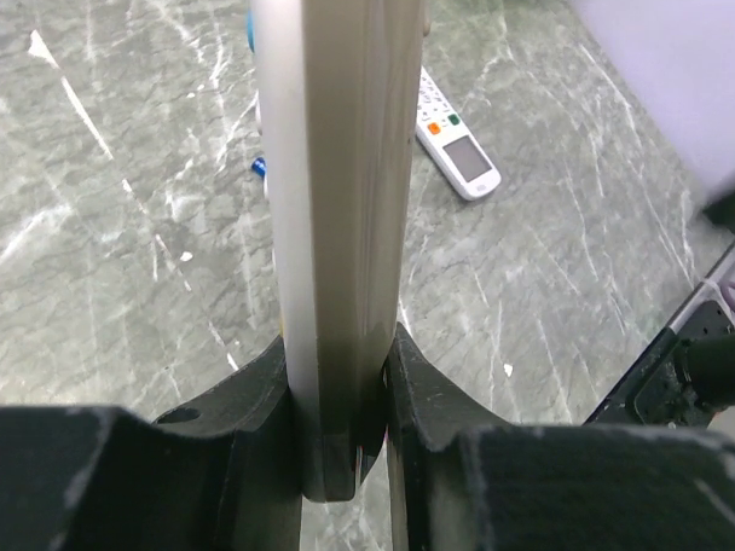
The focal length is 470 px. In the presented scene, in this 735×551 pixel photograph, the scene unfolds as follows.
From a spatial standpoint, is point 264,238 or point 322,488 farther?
point 264,238

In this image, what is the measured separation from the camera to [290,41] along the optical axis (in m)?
0.05

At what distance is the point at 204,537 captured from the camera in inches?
2.25

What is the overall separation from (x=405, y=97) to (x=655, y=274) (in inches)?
19.96

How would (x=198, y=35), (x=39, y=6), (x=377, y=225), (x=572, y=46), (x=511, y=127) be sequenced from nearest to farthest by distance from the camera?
(x=377, y=225) < (x=39, y=6) < (x=198, y=35) < (x=511, y=127) < (x=572, y=46)

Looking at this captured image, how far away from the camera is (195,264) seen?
290 millimetres

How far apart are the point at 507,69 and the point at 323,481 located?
499mm

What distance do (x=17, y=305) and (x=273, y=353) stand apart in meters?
0.21

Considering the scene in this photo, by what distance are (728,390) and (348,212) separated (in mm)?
467

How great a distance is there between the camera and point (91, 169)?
28.3 centimetres

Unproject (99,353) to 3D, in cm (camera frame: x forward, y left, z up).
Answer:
(25.2, 14.3, -4.2)

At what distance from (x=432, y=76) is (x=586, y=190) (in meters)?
0.20

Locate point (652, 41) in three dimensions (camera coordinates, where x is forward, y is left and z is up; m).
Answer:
(0.586, -0.359, 0.295)

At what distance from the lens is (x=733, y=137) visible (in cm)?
56.8

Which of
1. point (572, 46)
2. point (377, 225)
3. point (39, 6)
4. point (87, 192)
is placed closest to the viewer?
point (377, 225)

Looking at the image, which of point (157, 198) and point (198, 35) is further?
point (198, 35)

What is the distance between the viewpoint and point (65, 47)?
0.30 meters

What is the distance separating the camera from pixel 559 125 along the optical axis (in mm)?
502

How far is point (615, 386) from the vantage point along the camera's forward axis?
0.41m

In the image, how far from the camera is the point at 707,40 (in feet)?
1.79

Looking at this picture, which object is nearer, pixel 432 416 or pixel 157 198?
pixel 432 416

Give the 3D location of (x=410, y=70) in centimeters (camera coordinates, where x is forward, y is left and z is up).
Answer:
(6.9, -0.6, 3.0)

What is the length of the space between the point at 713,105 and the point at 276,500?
0.70m
